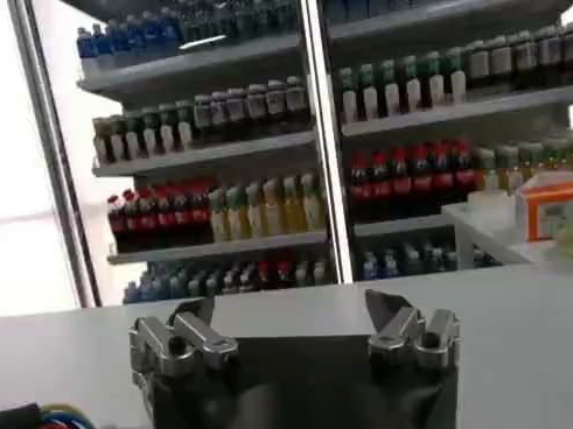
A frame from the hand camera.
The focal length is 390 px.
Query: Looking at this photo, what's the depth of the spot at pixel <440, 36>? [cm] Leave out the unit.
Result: 148
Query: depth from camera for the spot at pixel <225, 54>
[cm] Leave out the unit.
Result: 142
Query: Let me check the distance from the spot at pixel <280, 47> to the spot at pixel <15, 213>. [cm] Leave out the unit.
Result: 199
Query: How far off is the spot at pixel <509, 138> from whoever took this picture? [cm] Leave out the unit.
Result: 159
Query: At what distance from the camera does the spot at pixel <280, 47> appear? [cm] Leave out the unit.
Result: 140
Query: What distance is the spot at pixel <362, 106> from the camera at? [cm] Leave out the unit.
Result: 139
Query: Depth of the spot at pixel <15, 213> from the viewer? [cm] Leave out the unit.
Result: 234
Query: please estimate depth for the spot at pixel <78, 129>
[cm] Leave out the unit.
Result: 218
